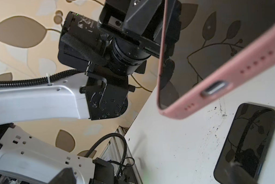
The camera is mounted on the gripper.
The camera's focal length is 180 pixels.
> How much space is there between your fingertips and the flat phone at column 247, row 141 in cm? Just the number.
29.6
